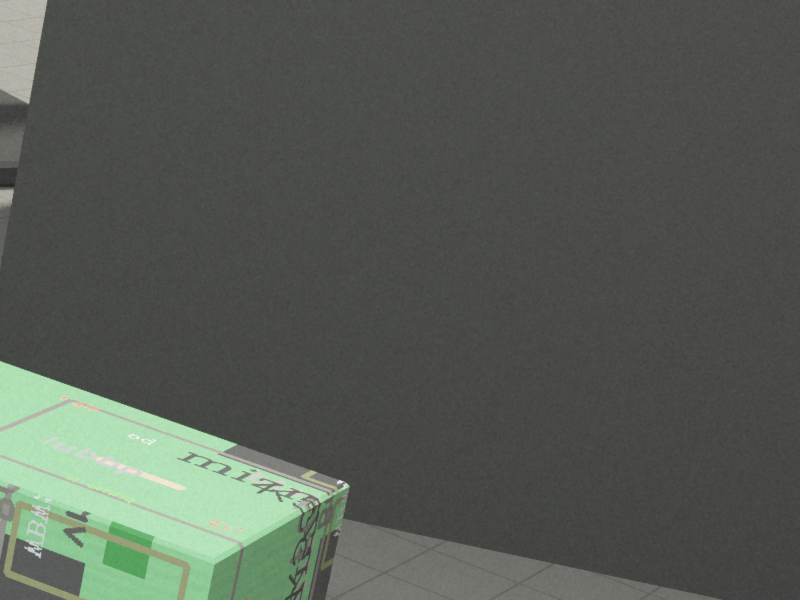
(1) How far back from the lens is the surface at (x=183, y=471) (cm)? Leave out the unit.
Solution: 56.8
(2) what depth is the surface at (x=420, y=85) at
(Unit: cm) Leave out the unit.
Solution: 74.6
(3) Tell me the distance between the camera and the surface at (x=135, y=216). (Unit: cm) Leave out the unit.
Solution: 76.0
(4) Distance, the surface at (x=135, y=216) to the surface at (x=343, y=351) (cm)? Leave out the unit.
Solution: 6.7
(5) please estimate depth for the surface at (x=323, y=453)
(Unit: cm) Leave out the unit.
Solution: 77.5
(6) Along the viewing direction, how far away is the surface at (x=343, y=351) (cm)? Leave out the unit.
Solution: 76.7
